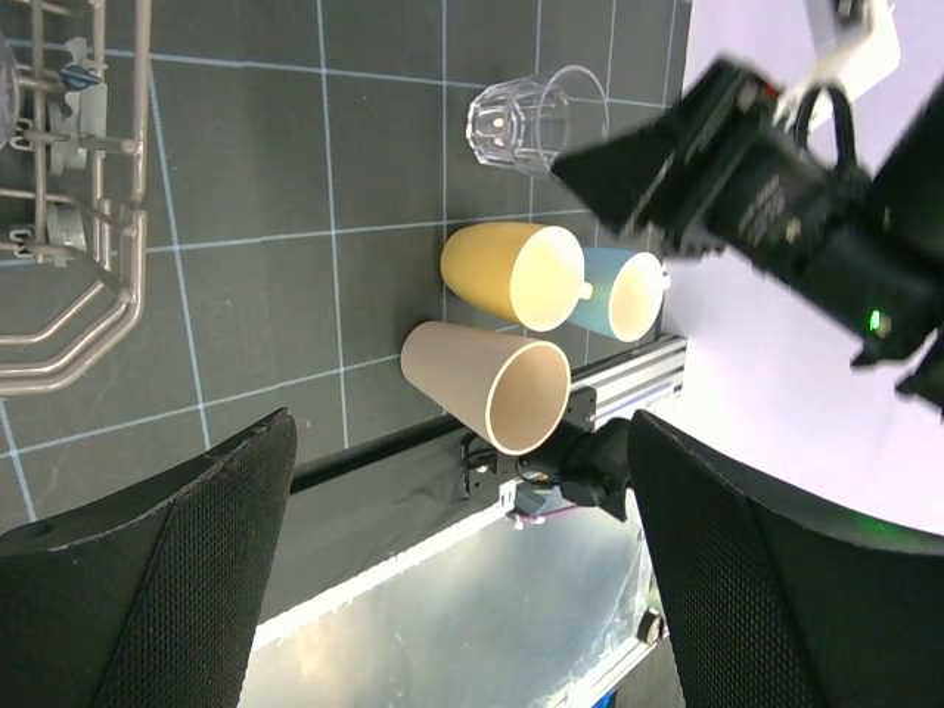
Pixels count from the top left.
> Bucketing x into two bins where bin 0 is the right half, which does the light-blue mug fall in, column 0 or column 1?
Column 0
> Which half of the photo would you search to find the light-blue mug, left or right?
Right
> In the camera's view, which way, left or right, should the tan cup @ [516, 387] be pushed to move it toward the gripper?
Left
